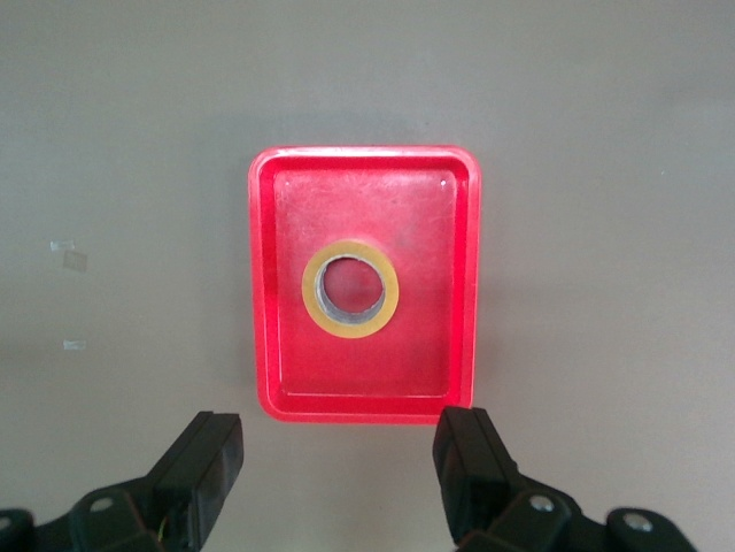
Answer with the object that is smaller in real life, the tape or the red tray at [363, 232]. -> the tape
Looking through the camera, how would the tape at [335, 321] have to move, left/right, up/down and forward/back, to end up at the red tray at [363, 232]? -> 31mm to the right, then 105mm up, then 31mm forward
